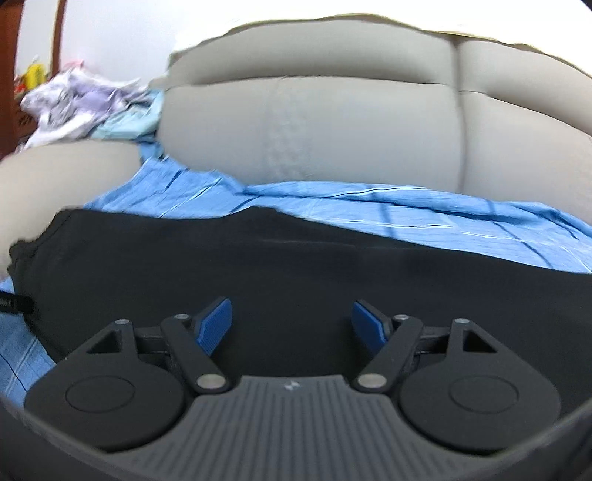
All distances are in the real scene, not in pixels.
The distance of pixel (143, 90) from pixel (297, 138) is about 51cm.
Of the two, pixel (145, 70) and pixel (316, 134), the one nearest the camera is pixel (316, 134).
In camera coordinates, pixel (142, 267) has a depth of 22cm.
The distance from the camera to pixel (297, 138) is 48cm.
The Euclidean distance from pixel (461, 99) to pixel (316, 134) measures 32cm.
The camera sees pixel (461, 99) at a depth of 43cm.
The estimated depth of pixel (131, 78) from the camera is 73cm.
